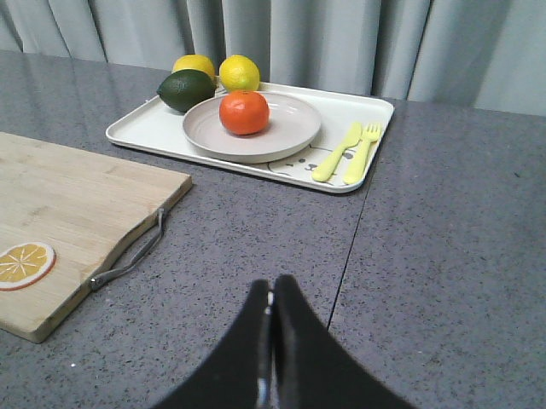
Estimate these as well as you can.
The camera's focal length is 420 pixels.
I'm about to grab the orange at pixel (243,108). How wide is it?
A: 6.9 centimeters B: 4.5 centimeters
=> A: 6.9 centimeters
Calculate the distance from the orange at pixel (243,108) to the white tray at pixel (150,128).
A: 2.0 centimeters B: 4.0 centimeters C: 16.0 centimeters D: 8.0 centimeters
=> C: 16.0 centimeters
I'd like the distance from the camera to the orange at pixel (243,108).
A: 57.2 centimeters B: 23.7 centimeters C: 88.9 centimeters D: 36.9 centimeters
=> A: 57.2 centimeters
Please report the distance between the lens and the off-white plate at pixel (294,119).
A: 22.0 centimeters B: 12.8 centimeters C: 37.8 centimeters D: 64.9 centimeters
=> D: 64.9 centimeters
